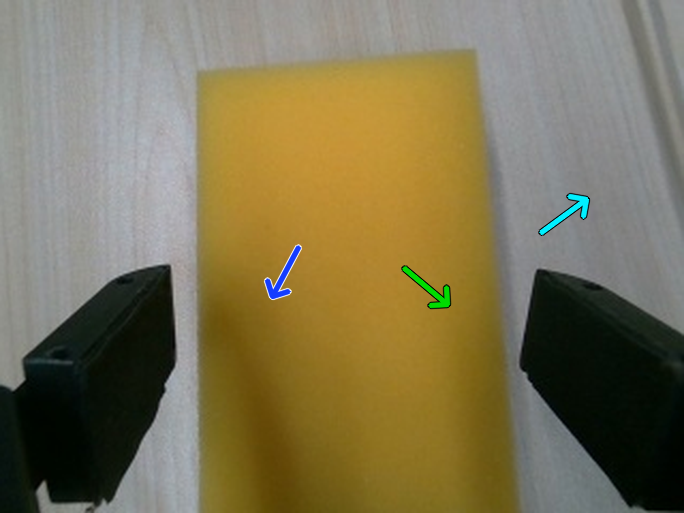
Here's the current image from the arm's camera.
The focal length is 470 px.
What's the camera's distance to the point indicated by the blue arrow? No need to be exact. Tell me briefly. 106mm or so.
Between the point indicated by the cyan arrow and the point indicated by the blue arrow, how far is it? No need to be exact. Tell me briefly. Estimated: 99mm.
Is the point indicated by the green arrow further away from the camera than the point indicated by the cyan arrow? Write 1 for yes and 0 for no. 0
